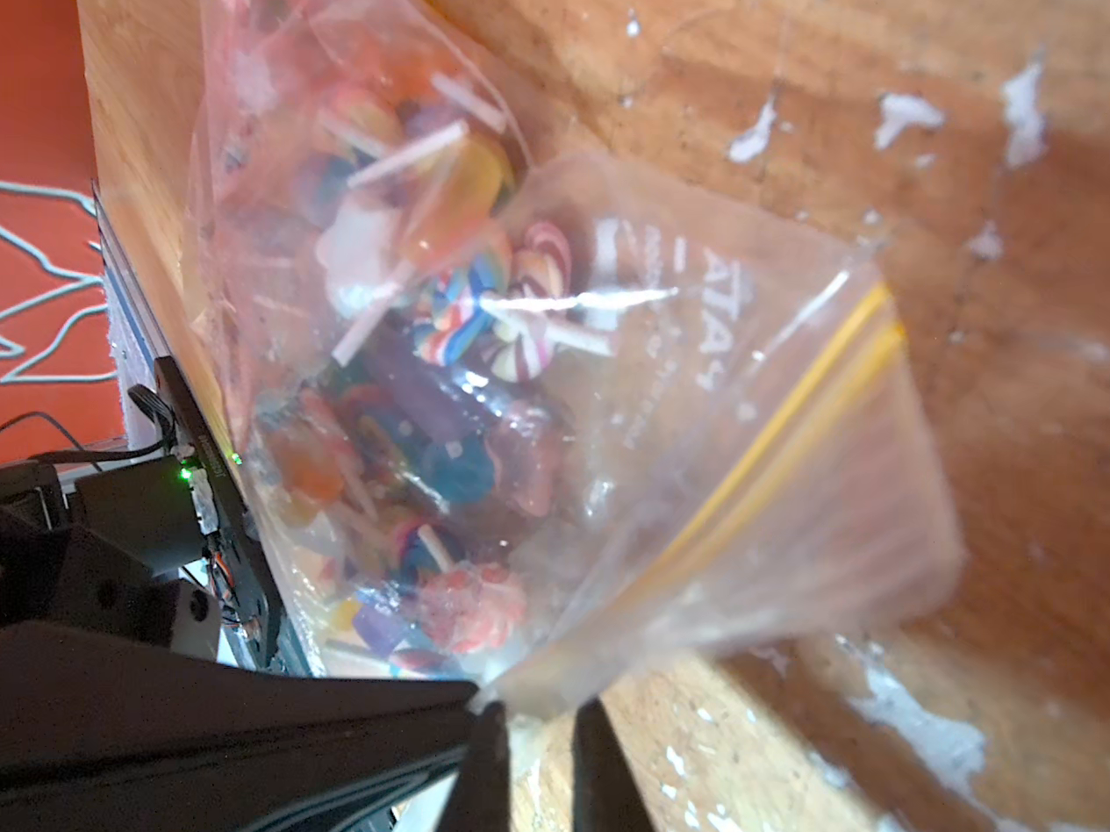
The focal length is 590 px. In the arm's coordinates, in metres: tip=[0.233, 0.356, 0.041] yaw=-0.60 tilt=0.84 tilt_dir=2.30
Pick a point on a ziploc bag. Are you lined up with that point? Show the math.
Ziploc bag: pixel (523, 292)
Where the gripper would land if it went straight down: (635, 662)
Gap right in the image ≈ -0.025 m
Gap up in the image ≈ 0.062 m
Image right, in the arm's axes = (cos(yaw), sin(yaw)) = (cos(-0.60), sin(-0.60)) = (0.825, -0.565)
Image up, in the arm's axes = (-sin(yaw), cos(yaw)) = (0.565, 0.825)
Move = gap right · image right + gap up · image up = -0.025 · (0.825, -0.565) + 0.062 · (0.565, 0.825) = (0.014, 0.065) m
Target = tip + move = (0.233, 0.356) + (0.014, 0.065) = (0.247, 0.421) m
Distance to move = √(0.014² + 0.065²) = 0.066 m
Lined up (within 0.02 m)? 0.066 ≥ 0.02, so no
